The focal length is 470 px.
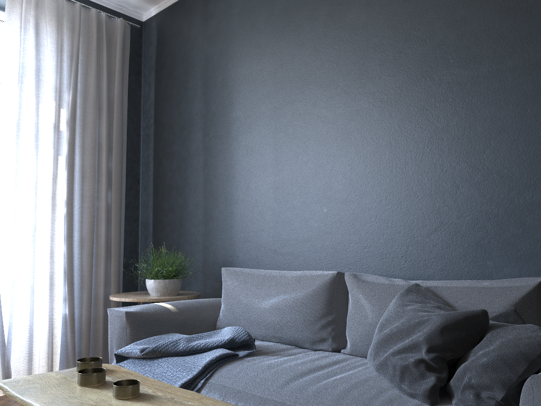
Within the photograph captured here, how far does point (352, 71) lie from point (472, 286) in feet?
4.52

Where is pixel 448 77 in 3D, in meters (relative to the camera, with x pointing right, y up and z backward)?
(0.86, 0.64, -2.26)

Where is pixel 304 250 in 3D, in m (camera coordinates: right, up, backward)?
(0.20, -0.24, -2.79)

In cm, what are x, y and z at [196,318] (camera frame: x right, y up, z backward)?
(-43, -62, -271)

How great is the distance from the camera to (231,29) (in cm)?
337

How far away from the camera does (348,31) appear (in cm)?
267

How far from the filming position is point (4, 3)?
344 centimetres

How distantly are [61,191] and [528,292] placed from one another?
2968 mm

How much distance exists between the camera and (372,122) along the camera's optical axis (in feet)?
8.29

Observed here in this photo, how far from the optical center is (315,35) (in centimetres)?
283

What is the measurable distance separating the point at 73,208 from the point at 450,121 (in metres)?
2.60

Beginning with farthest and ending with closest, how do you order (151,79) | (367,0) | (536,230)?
(151,79)
(367,0)
(536,230)

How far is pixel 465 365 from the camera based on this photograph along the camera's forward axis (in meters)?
1.42

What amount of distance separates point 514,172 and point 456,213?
0.31 meters

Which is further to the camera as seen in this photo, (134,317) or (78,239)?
(78,239)

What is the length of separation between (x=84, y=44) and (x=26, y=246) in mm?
1586

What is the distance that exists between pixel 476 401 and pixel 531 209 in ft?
3.23

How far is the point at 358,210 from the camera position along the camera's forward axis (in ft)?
8.38

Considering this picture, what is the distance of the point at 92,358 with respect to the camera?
1422mm

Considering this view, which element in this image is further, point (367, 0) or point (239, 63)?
point (239, 63)

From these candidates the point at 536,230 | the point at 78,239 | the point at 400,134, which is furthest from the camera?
the point at 78,239

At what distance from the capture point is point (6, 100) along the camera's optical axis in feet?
10.3

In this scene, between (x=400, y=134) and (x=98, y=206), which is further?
(x=98, y=206)
